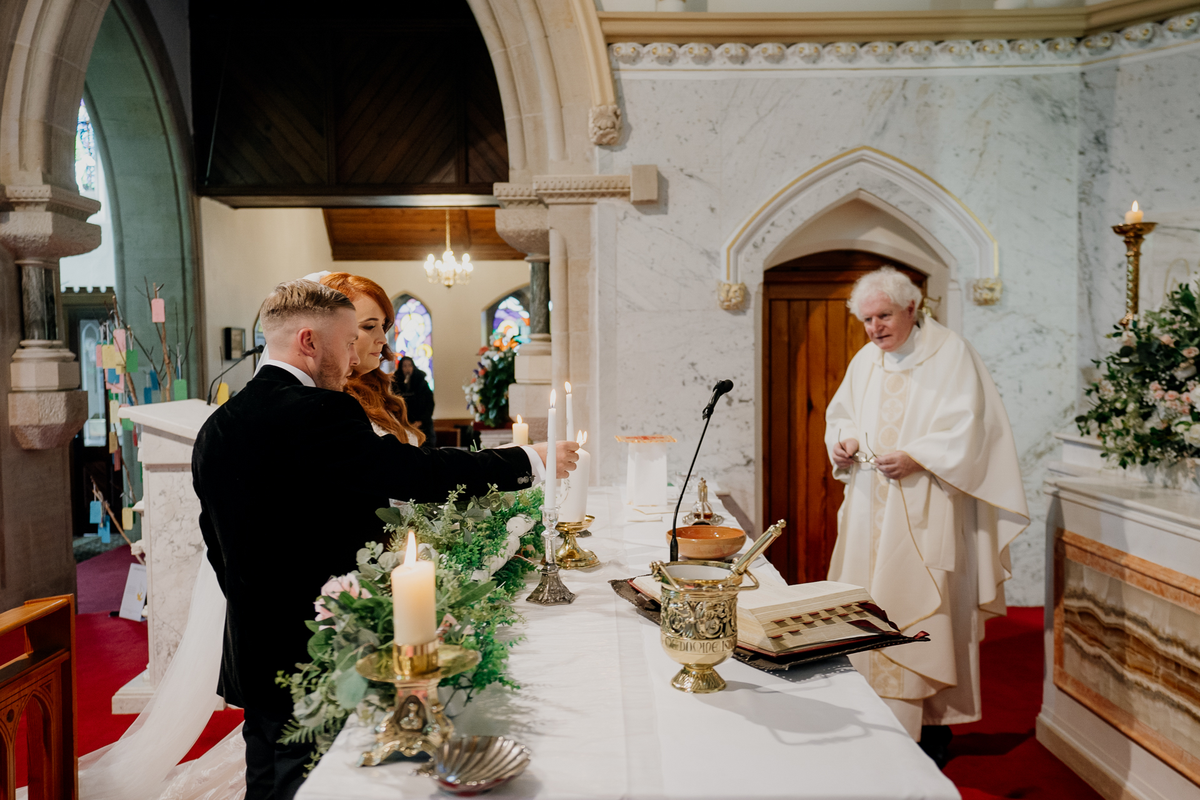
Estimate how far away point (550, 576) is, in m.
1.901
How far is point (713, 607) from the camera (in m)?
1.356
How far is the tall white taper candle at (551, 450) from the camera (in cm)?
168.3
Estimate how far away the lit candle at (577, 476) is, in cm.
197.1
